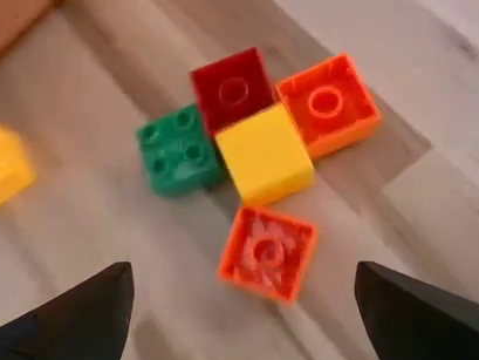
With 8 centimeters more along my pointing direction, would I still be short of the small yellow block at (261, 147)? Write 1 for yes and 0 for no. 0
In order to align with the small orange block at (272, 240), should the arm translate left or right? Right
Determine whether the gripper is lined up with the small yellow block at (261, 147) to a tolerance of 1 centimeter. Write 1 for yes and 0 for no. 0
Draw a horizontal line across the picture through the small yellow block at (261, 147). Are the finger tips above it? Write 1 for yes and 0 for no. 0
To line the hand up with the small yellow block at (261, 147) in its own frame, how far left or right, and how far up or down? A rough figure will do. 0.01 meters to the right, 0.03 meters up
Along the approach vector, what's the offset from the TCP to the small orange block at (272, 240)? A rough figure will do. Approximately 0.04 meters
